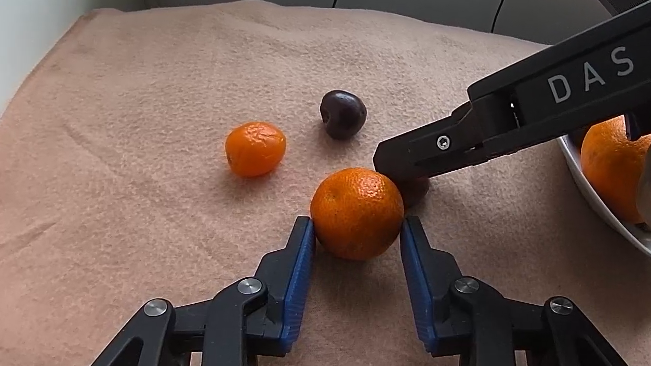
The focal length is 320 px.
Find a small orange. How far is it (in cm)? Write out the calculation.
Position in the image: (357, 209)
Edge pixels: (310, 214), (403, 214)
Apparent span = 403 - 310 = 93 px
Actual span: about 3.5 cm
Distance from the camera = focal length * actual span / apparent span = 320 * 3.5 / 93 = 12.0 cm
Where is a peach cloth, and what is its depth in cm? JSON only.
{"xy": [105, 200], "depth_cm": 11.4}
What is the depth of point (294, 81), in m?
0.186
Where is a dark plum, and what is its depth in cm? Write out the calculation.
Position in the image: (342, 110)
Edge pixels: (336, 89), (351, 137)
Apparent span = sqrt((351 - 336)^2 + (137 - 89)^2) = 50 px
Actual span: about 2.5 cm
Distance from the camera = focal length * actual span / apparent span = 320 * 2.5 / 50 = 16.0 cm
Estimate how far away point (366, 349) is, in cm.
10.1
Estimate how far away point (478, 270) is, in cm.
13.1
